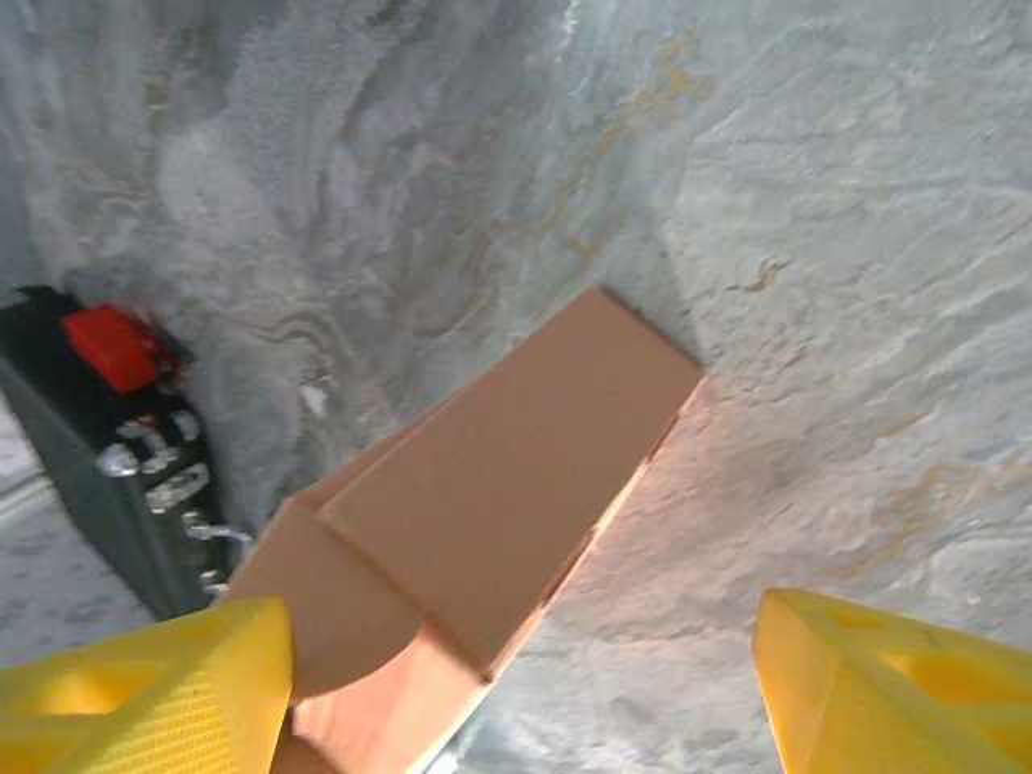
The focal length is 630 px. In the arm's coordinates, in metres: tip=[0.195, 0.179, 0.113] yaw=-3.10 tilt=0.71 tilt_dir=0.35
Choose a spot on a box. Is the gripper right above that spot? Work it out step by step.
Box: at (500, 468)
Spot straight below the gripper: (777, 339)
Offset right in the image ≈ -0.028 m
Offset up in the image ≈ -0.006 m
Image right, in the arm's axes = (cos(yaw), sin(yaw)) = (cos(-3.10), sin(-3.10)) = (-0.999, -0.042)
Image up, in the arm's axes = (-sin(yaw), cos(yaw)) = (0.042, -0.999)
Move = offset right × image right + offset up × image up = -0.028 × (-0.999, -0.042) + (-0.006) × (0.042, -0.999) = (0.028, 0.007) m
Target = tip + move = (0.195, 0.179) + (0.028, 0.007) = (0.223, 0.186) m
Distance to move = √(0.028² + 0.007²) = 0.029 m
Lined up (within 0.02 m)? 0.029 ≥ 0.02, so no
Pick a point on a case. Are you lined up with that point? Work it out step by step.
Case: at (97, 468)
Spot straight below the gripper: (777, 339)
Offset right in the image ≈ -0.379 m
Offset up in the image ≈ -0.201 m
Image right, in the arm's axes = (cos(yaw), sin(yaw)) = (cos(-3.10), sin(-3.10)) = (-0.999, -0.042)
Image up, in the arm's axes = (-sin(yaw), cos(yaw)) = (0.042, -0.999)
Move = offset right × image right + offset up × image up = -0.379 × (-0.999, -0.042) + (-0.201) × (0.042, -0.999) = (0.370, 0.217) m
Target = tip + move = (0.195, 0.179) + (0.370, 0.217) = (0.565, 0.396) m
Distance to move = √(0.370² + 0.217²) = 0.429 m
Lined up (within 0.02 m)? 0.429 ≥ 0.02, so no
